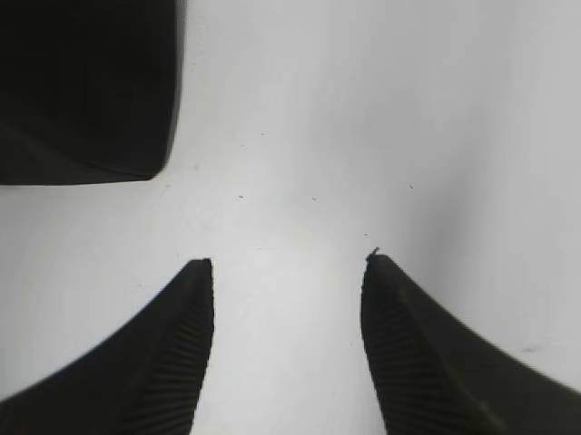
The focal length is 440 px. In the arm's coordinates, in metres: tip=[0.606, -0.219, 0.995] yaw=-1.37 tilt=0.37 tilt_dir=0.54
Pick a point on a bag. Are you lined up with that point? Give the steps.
Bag: pixel (82, 91)
Where the gripper would land: (319, 214)
Gap right in the image ≈ -0.121 m
Gap up in the image ≈ 0.074 m
Image right, in the arm's axes = (cos(yaw), sin(yaw)) = (cos(-1.37), sin(-1.37)) = (0.199, -0.980)
Image up, in the arm's axes = (-sin(yaw), cos(yaw)) = (0.980, 0.199)
Move = gap right · image right + gap up · image up = -0.121 · (0.199, -0.980) + 0.074 · (0.980, 0.199) = (0.048, 0.133) m
New position = tip + move = (0.606, -0.219) + (0.048, 0.133) = (0.654, -0.086) m
Distance to move = √(0.048² + 0.133²) = 0.141 m
Lined up (within 0.02 m)? 0.141 ≥ 0.02, so no
